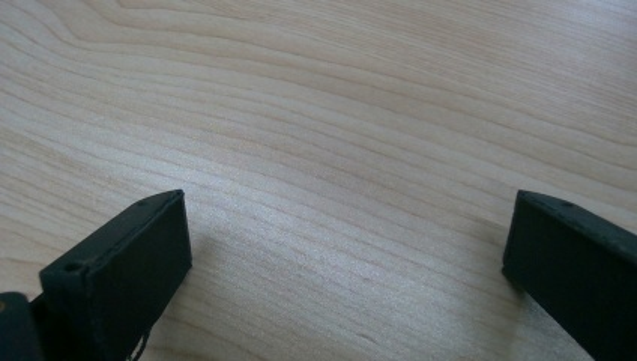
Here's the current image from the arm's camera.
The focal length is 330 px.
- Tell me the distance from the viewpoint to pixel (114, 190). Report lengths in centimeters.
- 10.7 centimeters from the camera.
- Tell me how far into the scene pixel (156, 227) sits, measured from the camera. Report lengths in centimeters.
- Roughly 7.0 centimeters.
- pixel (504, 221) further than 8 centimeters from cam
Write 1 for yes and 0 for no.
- 1
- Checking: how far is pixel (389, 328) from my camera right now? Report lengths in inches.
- Roughly 3.5 inches.
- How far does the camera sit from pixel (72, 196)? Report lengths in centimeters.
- It's about 10.7 centimeters away.
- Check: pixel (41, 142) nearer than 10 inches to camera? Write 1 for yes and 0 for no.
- 1
